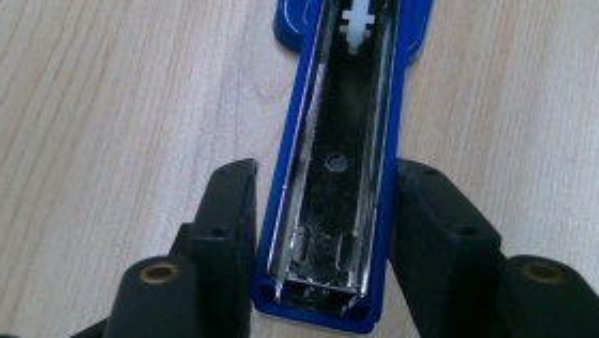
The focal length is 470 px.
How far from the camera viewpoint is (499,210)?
15.0cm

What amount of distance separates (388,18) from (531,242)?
0.09 meters

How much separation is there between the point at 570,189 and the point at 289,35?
103mm

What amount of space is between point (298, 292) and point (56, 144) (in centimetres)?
10.7

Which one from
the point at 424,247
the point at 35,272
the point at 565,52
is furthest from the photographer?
the point at 565,52

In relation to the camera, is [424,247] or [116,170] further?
[116,170]

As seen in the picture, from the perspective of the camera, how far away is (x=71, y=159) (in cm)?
14.9

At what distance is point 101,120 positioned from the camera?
0.15m

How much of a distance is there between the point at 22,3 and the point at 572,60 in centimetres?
19.2

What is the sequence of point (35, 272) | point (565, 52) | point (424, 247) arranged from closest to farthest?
point (424, 247), point (35, 272), point (565, 52)

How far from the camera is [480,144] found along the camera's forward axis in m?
0.15

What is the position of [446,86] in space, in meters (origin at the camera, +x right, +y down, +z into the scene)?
(0.049, -0.028, 0.158)

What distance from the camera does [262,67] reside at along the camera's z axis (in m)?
0.16

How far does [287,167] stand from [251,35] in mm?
84

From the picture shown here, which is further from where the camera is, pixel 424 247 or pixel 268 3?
pixel 268 3

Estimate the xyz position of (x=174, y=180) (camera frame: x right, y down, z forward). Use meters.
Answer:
(-0.041, 0.004, 0.149)

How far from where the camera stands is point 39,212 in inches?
5.72

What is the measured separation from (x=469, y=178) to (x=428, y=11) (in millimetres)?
56

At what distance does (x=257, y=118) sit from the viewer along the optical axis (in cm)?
15.4

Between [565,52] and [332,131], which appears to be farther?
[565,52]

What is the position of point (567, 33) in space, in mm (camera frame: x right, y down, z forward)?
(92, -47, 163)

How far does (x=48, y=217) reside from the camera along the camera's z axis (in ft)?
0.48

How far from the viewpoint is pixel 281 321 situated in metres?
0.14
